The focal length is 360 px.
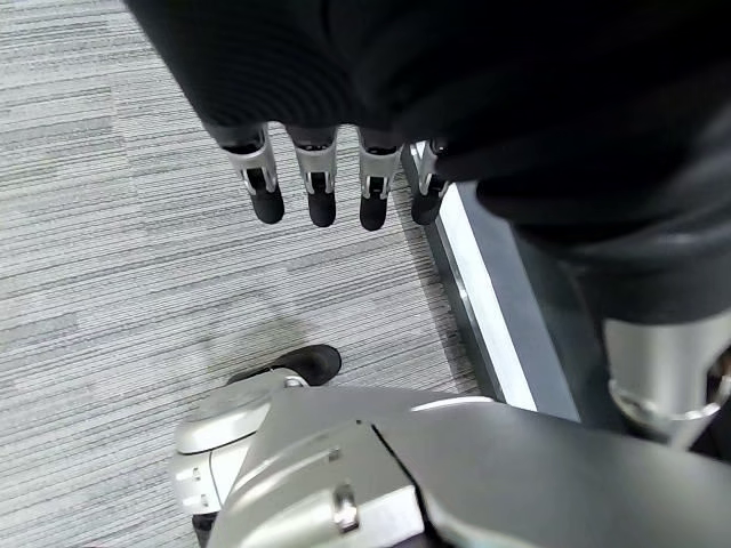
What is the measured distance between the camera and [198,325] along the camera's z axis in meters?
0.564

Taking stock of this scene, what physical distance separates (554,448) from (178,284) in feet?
1.972

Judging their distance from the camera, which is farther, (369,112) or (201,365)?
(201,365)

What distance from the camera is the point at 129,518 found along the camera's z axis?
19.69 inches

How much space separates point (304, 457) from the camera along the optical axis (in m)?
0.116

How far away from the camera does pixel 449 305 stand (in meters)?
0.671

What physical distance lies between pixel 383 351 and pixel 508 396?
217 millimetres

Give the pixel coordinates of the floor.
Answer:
(103, 230)

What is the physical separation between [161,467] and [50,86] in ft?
2.086

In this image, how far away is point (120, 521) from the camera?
49.7cm

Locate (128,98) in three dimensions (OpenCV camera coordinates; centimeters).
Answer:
(-41.5, -33.2, 60.1)

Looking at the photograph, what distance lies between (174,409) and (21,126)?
0.509 m

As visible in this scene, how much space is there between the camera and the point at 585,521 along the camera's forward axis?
6.1cm

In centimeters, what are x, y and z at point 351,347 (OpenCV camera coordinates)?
(-3.9, 9.3, 61.5)

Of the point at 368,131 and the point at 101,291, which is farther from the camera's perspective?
the point at 101,291

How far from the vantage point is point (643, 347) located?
79 mm

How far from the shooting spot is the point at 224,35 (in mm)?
76
